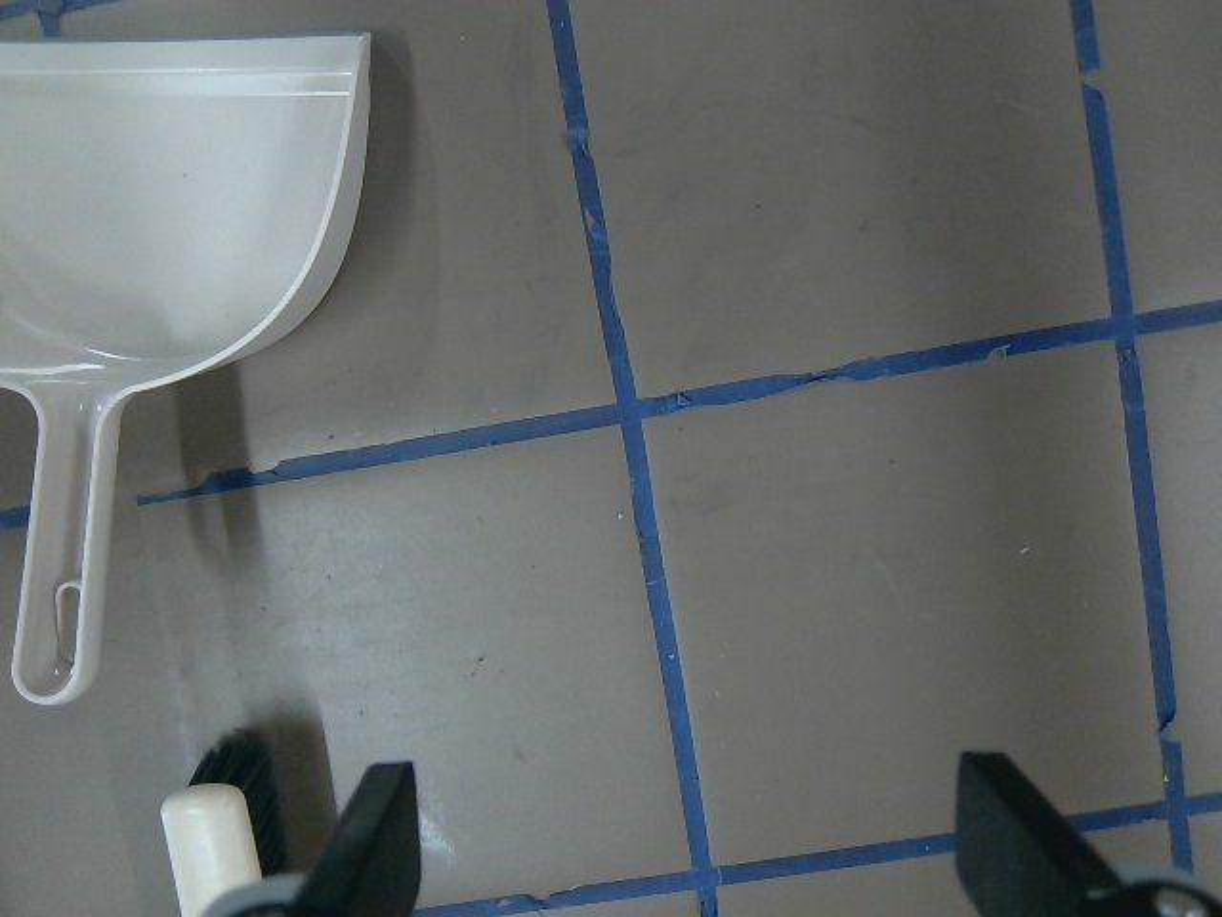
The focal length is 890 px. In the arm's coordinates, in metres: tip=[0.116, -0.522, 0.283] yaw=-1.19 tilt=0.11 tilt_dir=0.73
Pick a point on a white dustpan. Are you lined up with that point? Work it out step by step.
White dustpan: at (180, 176)
Where the gripper would land: (663, 572)
Gap right in the picture ≈ -0.229 m
Gap up in the picture ≈ 0.196 m
Picture right, in the arm's axes = (cos(yaw), sin(yaw)) = (cos(-1.19), sin(-1.19)) = (0.372, -0.928)
Picture up, in the arm's axes = (-sin(yaw), cos(yaw)) = (0.928, 0.372)
Move = gap right × picture right + gap up × picture up = -0.229 × (0.372, -0.928) + 0.196 × (0.928, 0.372) = (0.097, 0.285) m
New position = tip + move = (0.116, -0.522) + (0.097, 0.285) = (0.213, -0.237) m
Distance to move = √(0.097² + 0.285²) = 0.301 m
Lined up (within 0.02 m)? 0.301 ≥ 0.02, so no
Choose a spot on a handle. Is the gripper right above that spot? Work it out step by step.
Handle: at (58, 650)
Where the gripper would land: (663, 572)
Gap right in the picture ≈ -0.249 m
Gap up in the picture ≈ -0.018 m
Picture right, in the arm's axes = (cos(yaw), sin(yaw)) = (cos(-1.19), sin(-1.19)) = (0.372, -0.928)
Picture up, in the arm's axes = (-sin(yaw), cos(yaw)) = (0.928, 0.372)
Move = gap right × picture right + gap up × picture up = -0.249 × (0.372, -0.928) + (-0.018) × (0.928, 0.372) = (-0.109, 0.224) m
New position = tip + move = (0.116, -0.522) + (-0.109, 0.224) = (0.007, -0.298) m
Distance to move = √((-0.109)² + 0.224²) = 0.249 m
Lined up (within 0.02 m)? 0.249 ≥ 0.02, so no
